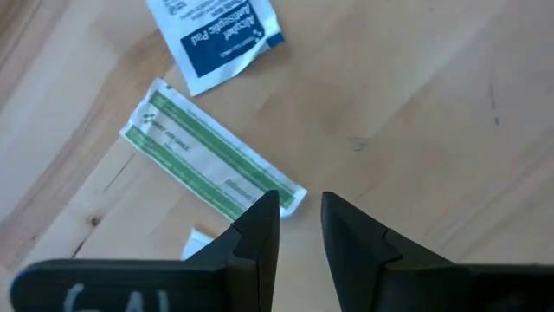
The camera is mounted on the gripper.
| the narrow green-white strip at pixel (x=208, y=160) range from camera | 13.5 centimeters |
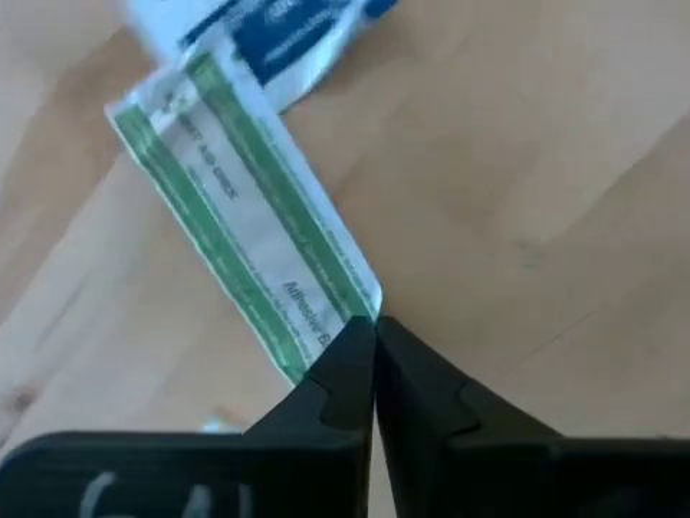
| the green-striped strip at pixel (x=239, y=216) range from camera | 11.0 centimeters |
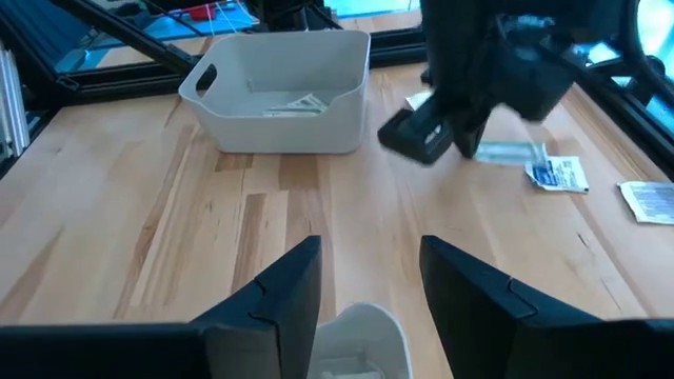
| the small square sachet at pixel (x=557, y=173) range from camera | 33.6 centimeters |
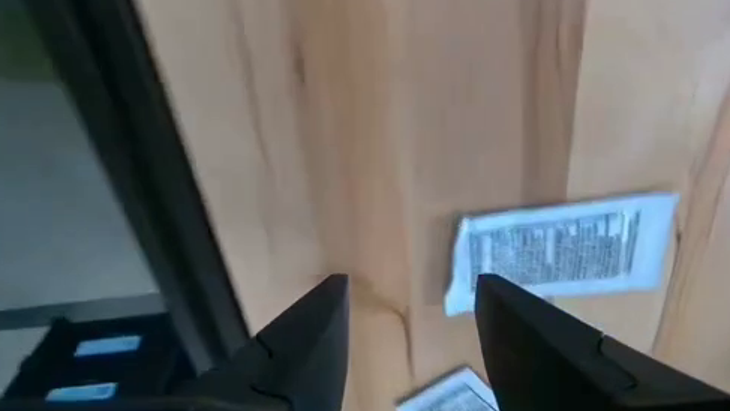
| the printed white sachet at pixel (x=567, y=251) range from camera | 13.6 centimeters |
